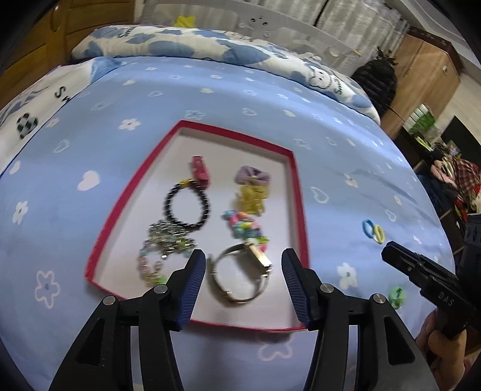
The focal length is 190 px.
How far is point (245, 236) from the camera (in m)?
0.212
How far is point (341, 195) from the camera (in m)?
0.335
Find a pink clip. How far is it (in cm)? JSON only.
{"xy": [199, 170], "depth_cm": 24.9}
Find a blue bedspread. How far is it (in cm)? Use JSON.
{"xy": [356, 177], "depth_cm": 40.3}
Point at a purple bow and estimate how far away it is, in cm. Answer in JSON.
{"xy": [248, 175], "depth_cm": 26.9}
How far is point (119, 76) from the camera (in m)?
0.398
